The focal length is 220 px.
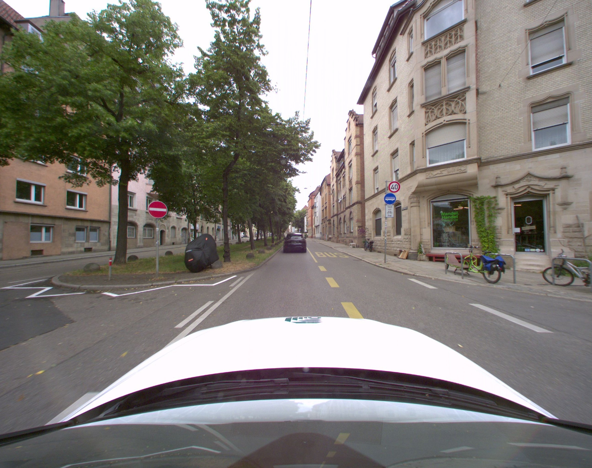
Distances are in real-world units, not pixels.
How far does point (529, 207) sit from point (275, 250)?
59.4ft

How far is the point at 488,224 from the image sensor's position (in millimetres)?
10595

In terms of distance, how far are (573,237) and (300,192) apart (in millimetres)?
41715

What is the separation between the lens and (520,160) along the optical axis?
395 inches

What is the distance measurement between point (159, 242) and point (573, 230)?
120ft

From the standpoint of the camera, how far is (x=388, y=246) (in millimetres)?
15944

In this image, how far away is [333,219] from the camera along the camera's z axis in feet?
129

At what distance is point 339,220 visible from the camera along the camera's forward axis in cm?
3534

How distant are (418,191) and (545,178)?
15.9 feet

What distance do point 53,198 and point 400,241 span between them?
2540 cm

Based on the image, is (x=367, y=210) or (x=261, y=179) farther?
(x=367, y=210)

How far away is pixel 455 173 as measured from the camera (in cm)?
1087

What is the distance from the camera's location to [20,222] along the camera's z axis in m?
14.8

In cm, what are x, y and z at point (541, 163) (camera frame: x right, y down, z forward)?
(1046, -294, 958)

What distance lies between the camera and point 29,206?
50.1 feet

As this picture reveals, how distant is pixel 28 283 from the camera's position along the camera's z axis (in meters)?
7.71

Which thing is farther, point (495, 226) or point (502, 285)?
point (495, 226)

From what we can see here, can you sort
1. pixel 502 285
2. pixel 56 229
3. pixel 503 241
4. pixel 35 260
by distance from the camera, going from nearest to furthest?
1. pixel 502 285
2. pixel 503 241
3. pixel 35 260
4. pixel 56 229

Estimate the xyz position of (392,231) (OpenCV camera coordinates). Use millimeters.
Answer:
(6384, -90, 15365)

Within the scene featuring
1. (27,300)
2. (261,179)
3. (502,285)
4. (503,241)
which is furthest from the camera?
(503,241)

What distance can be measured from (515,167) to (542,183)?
3.89 feet

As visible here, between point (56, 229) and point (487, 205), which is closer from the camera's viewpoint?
point (487, 205)

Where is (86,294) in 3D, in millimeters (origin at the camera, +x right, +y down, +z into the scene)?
(-6057, 1732, 6278)
